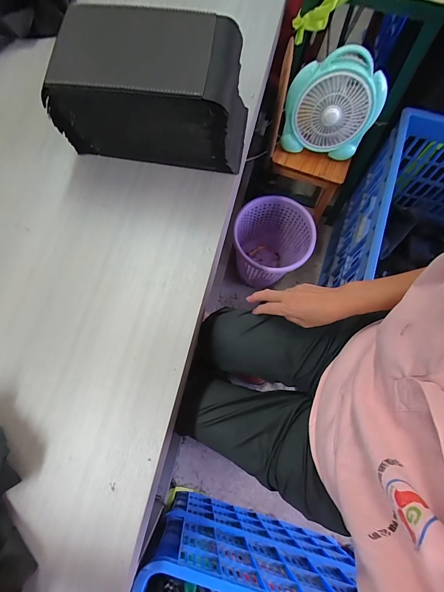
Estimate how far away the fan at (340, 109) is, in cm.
83.0
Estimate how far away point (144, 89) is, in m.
0.418
